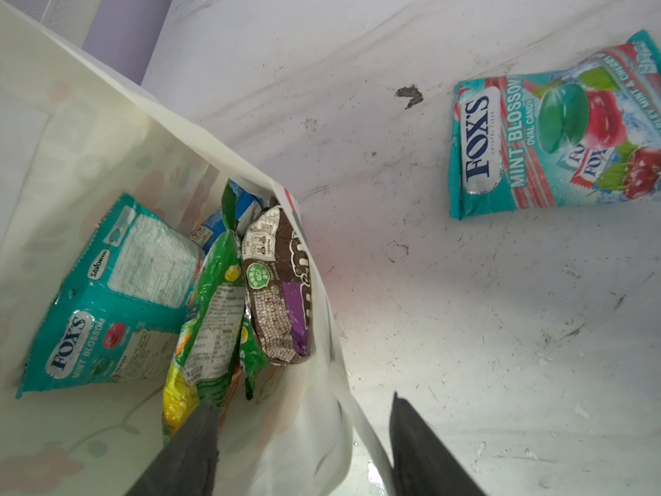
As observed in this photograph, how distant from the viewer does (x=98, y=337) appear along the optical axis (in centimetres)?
18.9

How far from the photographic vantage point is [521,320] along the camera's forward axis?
266 mm

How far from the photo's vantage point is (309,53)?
0.413 m

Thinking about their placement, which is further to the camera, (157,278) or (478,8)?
(478,8)

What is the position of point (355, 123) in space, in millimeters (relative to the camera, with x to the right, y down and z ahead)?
(29, -141, 362)

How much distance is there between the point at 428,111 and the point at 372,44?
0.403ft

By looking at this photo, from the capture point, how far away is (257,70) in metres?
0.441

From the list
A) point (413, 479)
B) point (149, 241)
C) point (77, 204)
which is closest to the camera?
point (413, 479)

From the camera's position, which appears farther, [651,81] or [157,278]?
[651,81]

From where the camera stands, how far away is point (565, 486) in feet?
0.773

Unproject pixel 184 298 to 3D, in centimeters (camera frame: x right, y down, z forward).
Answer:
(-12.1, 3.9, 23.5)

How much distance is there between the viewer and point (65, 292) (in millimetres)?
169

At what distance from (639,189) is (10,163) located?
383 mm

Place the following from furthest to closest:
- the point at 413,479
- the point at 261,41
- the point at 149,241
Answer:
the point at 261,41 → the point at 149,241 → the point at 413,479

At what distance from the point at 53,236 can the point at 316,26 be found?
0.416 metres

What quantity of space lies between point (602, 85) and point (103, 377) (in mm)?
421

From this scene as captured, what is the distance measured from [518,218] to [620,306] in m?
0.090

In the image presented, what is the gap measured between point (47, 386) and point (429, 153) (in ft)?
1.203

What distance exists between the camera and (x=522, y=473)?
24.4cm

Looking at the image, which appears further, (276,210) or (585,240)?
(585,240)

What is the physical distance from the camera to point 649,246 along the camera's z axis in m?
0.252

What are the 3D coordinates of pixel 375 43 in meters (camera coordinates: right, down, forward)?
(0.054, -0.240, 0.378)

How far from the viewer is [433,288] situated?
11.55 inches
